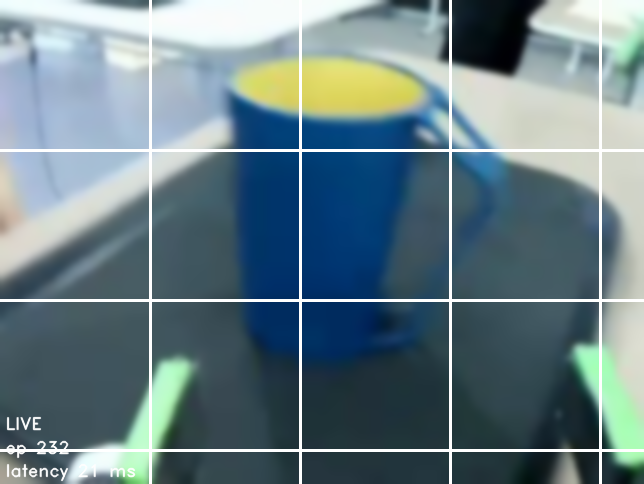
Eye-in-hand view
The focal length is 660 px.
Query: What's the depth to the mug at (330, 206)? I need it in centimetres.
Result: About 23.7 cm
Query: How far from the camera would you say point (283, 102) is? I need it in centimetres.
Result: About 27.3 cm
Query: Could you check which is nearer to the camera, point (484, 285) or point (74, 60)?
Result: Point (484, 285)
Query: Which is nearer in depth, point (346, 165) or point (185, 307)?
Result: Point (346, 165)
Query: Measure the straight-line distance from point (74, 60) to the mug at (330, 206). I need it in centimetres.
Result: About 357.2 cm
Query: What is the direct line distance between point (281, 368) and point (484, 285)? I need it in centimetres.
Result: About 12.2 cm
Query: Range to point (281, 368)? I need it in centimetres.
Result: About 28.0 cm
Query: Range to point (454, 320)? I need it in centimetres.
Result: About 31.2 cm
